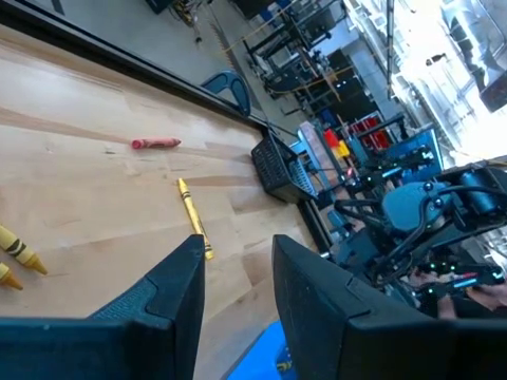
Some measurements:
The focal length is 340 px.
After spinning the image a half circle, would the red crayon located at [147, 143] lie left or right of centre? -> Right
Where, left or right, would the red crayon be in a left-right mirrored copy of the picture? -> Right
